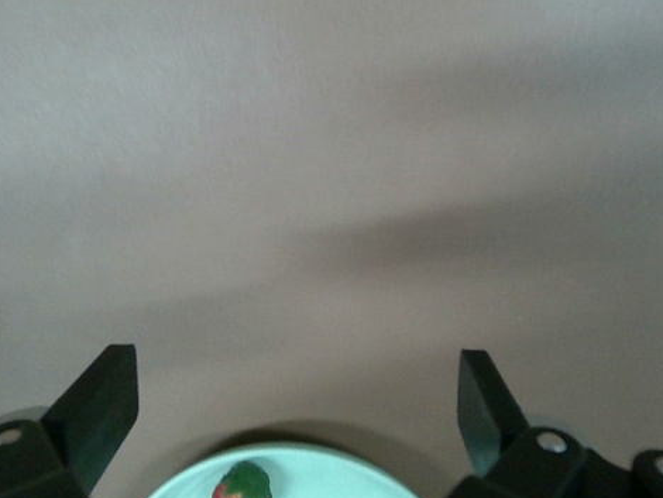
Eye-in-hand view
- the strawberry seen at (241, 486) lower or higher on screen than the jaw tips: lower
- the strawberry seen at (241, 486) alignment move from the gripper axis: left 4 cm; down 11 cm
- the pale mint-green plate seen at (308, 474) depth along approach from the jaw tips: 13 cm
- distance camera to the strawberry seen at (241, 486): 29 cm
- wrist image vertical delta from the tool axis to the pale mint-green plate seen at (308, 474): down 12 cm
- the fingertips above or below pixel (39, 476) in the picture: above
